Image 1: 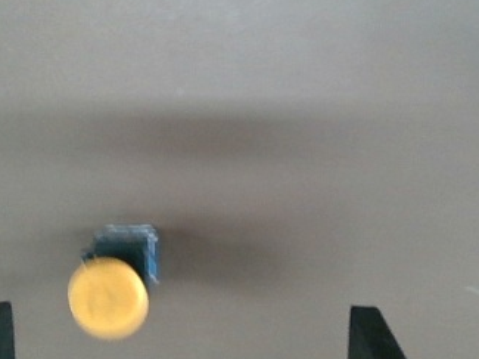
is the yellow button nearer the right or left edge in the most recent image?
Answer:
left
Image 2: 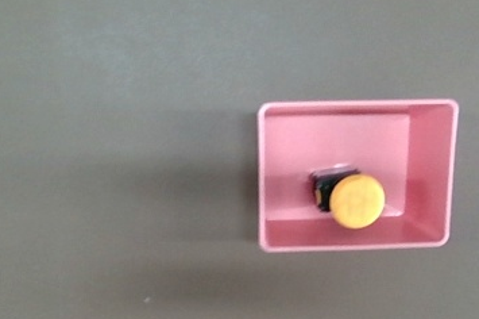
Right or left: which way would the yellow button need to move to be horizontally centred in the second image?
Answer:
left
